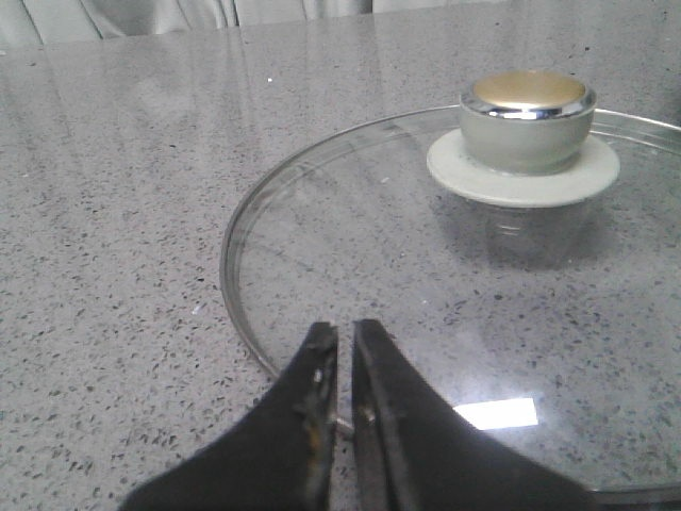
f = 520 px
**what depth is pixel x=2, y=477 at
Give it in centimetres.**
Somewhere near 15.1 centimetres.

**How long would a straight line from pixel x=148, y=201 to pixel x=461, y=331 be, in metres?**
Straight line: 0.181 metres.

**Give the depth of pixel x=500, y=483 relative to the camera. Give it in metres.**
Close to 0.055 metres.

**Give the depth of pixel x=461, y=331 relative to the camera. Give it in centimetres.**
It's about 18.3 centimetres away.

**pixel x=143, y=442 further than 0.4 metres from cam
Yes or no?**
No.

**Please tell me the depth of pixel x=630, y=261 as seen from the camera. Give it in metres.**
Its depth is about 0.206 metres.

